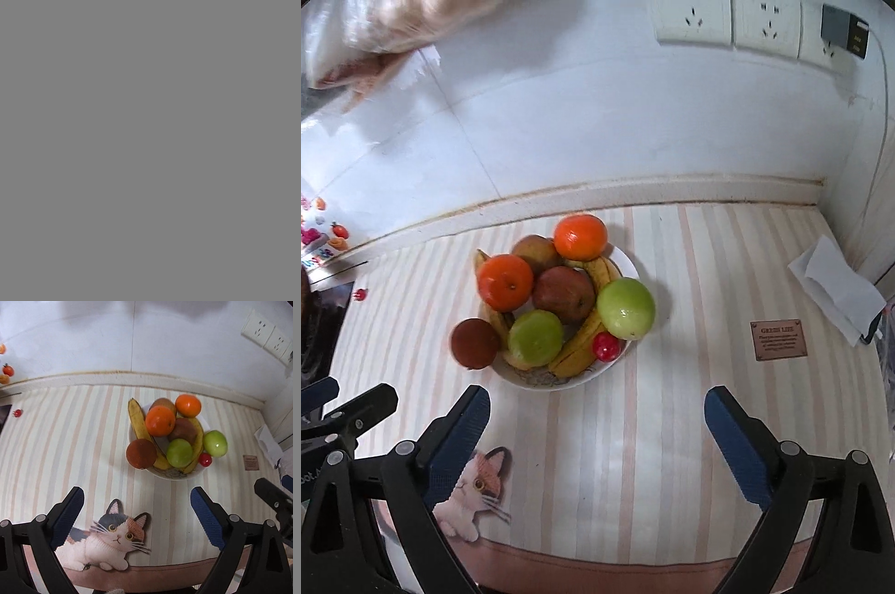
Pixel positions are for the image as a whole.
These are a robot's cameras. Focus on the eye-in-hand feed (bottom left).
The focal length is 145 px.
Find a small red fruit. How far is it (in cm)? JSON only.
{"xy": [204, 460], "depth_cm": 28.4}
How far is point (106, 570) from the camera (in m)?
0.219
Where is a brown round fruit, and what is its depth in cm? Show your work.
Position in the image: (141, 453)
Edge pixels: (126, 457), (156, 451)
Apparent span = sqrt((156 - 126)^2 + (457 - 451)^2) = 31 px
True span ≈ 5.5 cm
Depth = focal length * true span / apparent span = 145 * 5.5 / 31 = 25.7 cm
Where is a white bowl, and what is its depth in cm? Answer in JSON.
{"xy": [183, 476], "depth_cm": 28.9}
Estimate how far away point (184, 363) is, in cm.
33.9
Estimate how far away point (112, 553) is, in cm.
23.9
